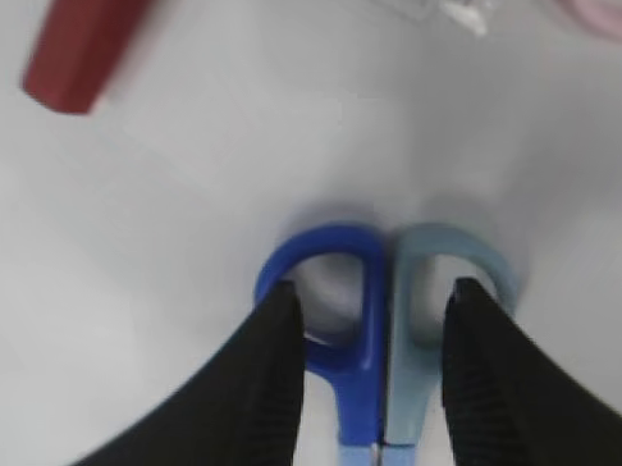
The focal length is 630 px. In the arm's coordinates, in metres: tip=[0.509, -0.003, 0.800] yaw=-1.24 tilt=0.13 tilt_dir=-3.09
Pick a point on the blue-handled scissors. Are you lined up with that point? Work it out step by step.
Blue-handled scissors: pixel (376, 320)
Where the gripper would land: (370, 288)
Error right in the image ≈ 0.002 m
Error up in the image ≈ -0.007 m
Image right, in the arm's axes = (cos(yaw), sin(yaw)) = (cos(-1.24), sin(-1.24)) = (0.325, -0.946)
Image up, in the arm's axes = (-sin(yaw), cos(yaw)) = (0.946, 0.325)
Move = error right × image right + error up × image up = 0.002 × (0.325, -0.946) + (-0.007) × (0.946, 0.325) = (-0.006, -0.004) m
Goal = tip + move = (0.509, -0.003) + (-0.006, -0.004) = (0.503, -0.007) m
Length of the move = √((-0.006)² + (-0.004)²) = 0.007 m
Lined up (within 0.02 m)? 0.007 < 0.02, so yes
